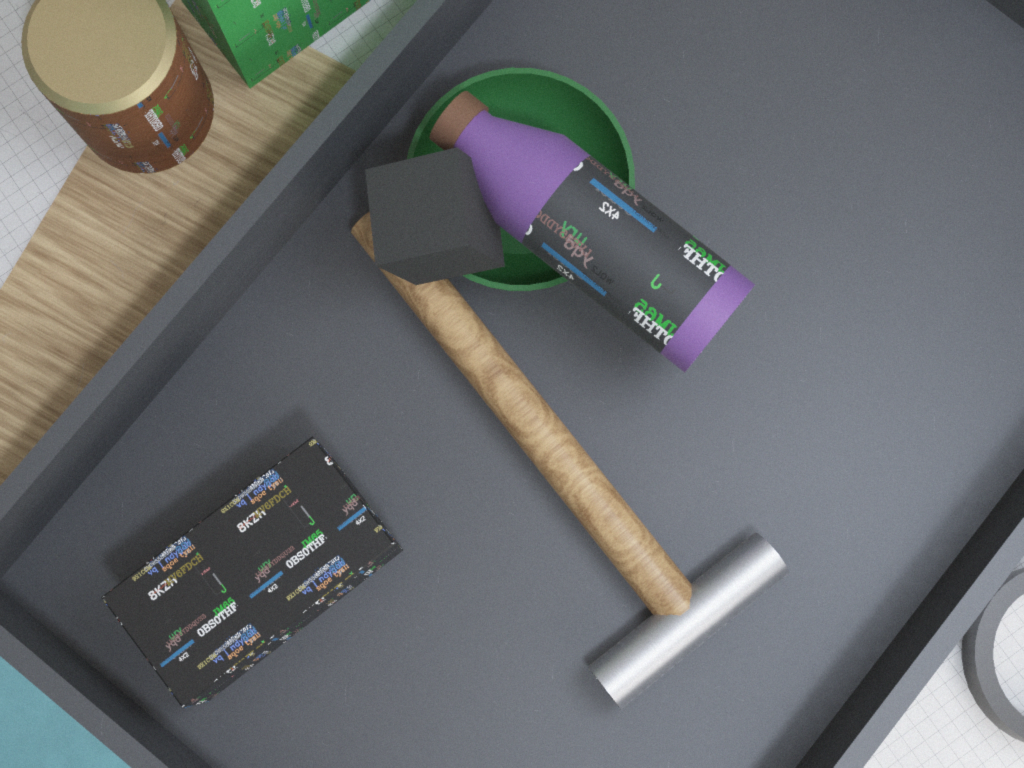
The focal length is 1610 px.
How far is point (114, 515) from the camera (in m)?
0.837
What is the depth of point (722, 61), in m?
0.875
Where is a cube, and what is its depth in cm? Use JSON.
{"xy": [431, 219], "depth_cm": 76.1}
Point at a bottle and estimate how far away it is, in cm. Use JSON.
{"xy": [596, 231], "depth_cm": 75.7}
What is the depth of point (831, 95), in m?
0.872
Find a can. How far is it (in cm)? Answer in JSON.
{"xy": [120, 79], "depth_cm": 76.0}
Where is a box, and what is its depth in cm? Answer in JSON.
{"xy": [252, 574], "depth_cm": 76.5}
